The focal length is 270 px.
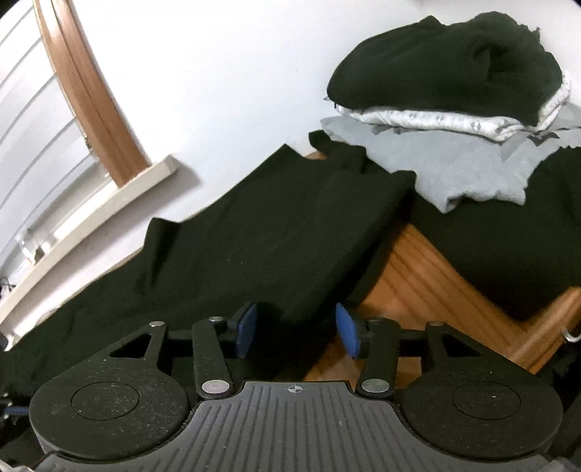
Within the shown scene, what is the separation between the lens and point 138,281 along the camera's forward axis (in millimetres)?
319

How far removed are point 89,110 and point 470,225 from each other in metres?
0.513

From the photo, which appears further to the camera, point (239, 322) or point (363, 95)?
point (363, 95)

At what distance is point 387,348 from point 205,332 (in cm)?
5.9

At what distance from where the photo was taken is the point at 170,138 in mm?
380

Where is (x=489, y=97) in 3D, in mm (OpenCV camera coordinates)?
(164, -125, 162)

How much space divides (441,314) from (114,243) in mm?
521

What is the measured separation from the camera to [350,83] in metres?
0.315

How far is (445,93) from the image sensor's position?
0.646 ft

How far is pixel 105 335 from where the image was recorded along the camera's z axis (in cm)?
23.4

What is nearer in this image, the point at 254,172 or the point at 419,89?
the point at 419,89

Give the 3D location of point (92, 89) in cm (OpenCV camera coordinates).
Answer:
(-32.4, -24.6, 28.5)

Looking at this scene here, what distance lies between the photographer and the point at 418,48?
21.3cm

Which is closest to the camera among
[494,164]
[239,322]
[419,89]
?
[239,322]

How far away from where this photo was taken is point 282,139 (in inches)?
16.67

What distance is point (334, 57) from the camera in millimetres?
372

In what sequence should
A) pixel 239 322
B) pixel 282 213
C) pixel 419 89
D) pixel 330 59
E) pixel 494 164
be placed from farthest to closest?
pixel 330 59
pixel 282 213
pixel 419 89
pixel 494 164
pixel 239 322

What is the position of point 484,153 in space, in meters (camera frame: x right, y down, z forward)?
(0.148, -0.072, 0.167)

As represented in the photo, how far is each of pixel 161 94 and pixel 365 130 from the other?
1.036ft

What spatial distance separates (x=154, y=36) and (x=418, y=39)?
387mm

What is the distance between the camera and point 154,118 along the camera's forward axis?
0.358 m

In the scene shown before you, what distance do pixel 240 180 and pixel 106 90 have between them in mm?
288

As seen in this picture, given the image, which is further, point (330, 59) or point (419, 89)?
point (330, 59)
